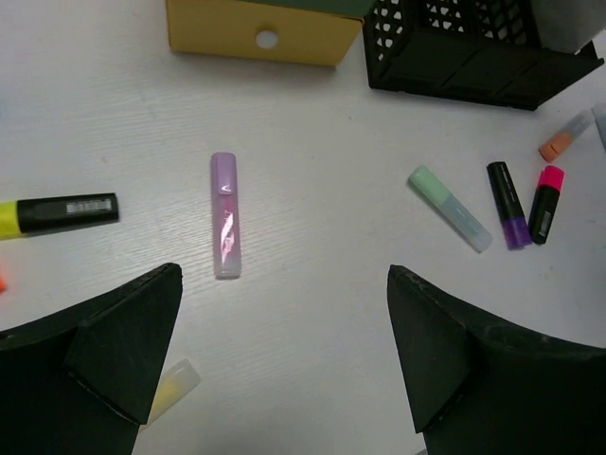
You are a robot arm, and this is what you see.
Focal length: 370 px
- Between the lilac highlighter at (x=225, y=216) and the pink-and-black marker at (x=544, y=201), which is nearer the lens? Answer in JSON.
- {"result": "lilac highlighter"}
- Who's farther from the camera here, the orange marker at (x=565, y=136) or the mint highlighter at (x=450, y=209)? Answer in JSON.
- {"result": "orange marker"}
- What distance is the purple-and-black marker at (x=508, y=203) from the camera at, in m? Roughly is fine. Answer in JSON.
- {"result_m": 0.43}
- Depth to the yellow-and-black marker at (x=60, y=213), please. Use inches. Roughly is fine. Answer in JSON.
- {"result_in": 12}
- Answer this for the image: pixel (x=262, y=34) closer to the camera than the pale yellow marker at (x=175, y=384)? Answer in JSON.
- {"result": false}
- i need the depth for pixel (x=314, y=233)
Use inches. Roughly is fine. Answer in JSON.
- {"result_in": 15}
